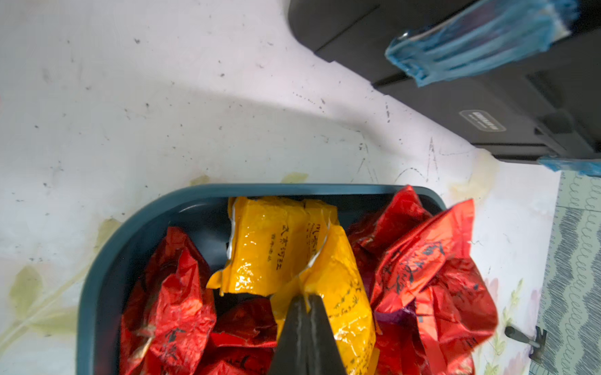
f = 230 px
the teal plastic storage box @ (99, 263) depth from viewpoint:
95 mm
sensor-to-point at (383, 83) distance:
207 mm
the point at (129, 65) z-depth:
140 mm
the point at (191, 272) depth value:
121 mm
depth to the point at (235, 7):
162 mm
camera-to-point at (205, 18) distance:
155 mm
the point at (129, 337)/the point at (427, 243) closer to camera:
the point at (129, 337)
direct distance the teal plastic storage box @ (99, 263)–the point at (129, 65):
111 mm
